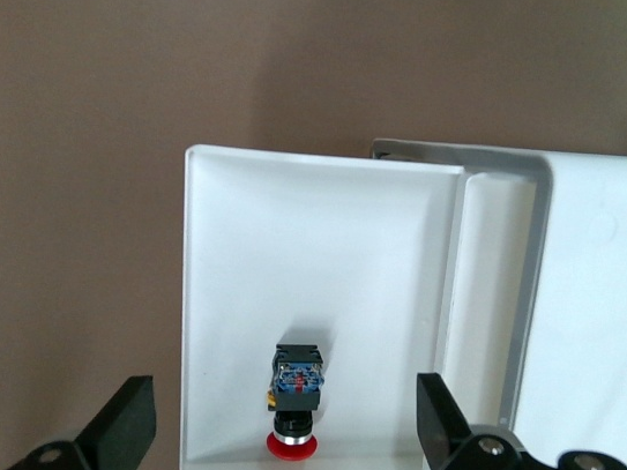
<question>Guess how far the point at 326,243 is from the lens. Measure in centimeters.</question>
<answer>33.8 cm</answer>
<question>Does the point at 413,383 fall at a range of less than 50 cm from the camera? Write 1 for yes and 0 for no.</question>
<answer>1</answer>
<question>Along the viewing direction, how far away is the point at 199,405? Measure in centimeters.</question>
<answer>35.6 cm</answer>
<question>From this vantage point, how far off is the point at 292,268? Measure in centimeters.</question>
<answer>33.9 cm</answer>
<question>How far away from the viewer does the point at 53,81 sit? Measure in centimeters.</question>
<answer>40.4 cm</answer>
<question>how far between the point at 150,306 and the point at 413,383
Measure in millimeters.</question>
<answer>278 mm</answer>
